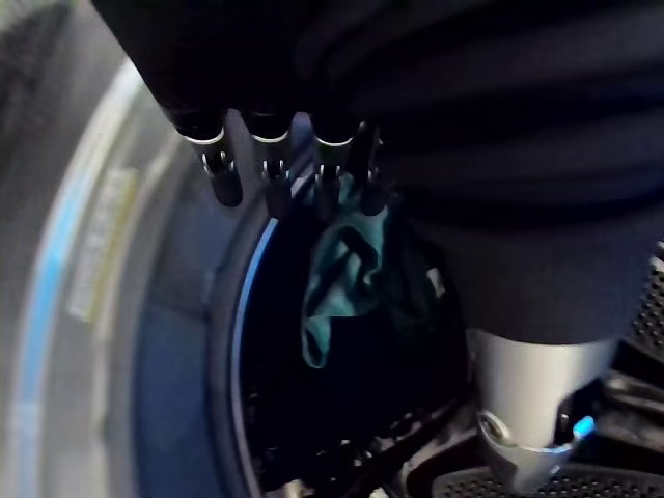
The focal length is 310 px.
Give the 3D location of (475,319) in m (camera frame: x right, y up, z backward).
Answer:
(0.032, -0.014, -0.074)

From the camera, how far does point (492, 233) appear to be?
0.059 metres

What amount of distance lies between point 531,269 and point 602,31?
0.036m

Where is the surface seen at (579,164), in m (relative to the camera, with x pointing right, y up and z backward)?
(0.036, 0.014, -0.047)

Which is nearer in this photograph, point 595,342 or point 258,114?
point 595,342

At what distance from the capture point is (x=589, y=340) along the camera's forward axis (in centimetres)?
6.3

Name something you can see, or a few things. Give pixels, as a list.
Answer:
- teal garment (342, 280)

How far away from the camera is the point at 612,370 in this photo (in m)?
0.167

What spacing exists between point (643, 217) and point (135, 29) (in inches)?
3.94

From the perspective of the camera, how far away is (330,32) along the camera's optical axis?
5.4cm

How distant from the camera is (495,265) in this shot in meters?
0.062

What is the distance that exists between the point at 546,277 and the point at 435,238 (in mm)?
22

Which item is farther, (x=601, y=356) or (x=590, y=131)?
(x=601, y=356)

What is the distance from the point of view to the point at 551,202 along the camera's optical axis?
0.168 ft

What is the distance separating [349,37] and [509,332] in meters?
0.066

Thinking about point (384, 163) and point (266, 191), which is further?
point (266, 191)

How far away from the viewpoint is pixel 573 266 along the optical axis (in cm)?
5.4

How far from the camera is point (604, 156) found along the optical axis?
0.154 feet
